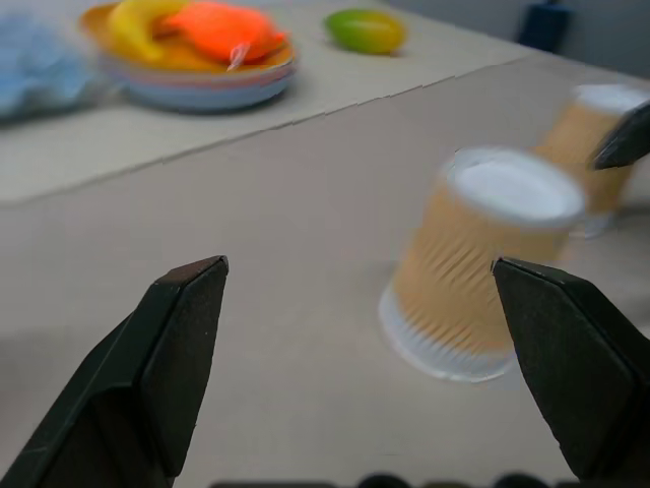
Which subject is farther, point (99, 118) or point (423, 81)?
point (423, 81)

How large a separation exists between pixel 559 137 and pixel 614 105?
33 mm

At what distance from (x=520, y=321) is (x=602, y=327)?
0.024 m

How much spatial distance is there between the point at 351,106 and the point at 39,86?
264 mm

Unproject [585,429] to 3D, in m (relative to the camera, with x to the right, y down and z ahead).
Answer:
(0.045, 0.032, 0.069)

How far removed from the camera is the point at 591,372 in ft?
0.221

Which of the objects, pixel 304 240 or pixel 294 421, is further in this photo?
pixel 304 240

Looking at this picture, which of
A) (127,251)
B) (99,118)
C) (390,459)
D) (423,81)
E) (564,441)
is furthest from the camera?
(423,81)

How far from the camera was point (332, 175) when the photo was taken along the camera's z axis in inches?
11.69

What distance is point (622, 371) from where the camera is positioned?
61mm

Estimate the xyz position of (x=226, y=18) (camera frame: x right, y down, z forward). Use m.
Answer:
(-0.090, -0.205, 0.362)

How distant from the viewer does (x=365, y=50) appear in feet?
1.788

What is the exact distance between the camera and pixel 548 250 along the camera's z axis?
0.149 meters

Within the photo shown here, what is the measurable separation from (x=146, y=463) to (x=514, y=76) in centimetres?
61.7

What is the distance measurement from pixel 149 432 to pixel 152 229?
0.612ft

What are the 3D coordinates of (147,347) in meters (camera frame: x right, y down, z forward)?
(-0.028, 0.016, 0.063)

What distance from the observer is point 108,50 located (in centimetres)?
31.2

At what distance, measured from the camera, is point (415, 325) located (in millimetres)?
182

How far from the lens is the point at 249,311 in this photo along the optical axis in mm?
193

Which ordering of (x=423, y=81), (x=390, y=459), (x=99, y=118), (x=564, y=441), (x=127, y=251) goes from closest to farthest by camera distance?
1. (x=564, y=441)
2. (x=390, y=459)
3. (x=127, y=251)
4. (x=99, y=118)
5. (x=423, y=81)

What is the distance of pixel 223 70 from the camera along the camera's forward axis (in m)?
0.332

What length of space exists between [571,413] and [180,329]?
0.238ft

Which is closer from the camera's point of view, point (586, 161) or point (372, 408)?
point (372, 408)
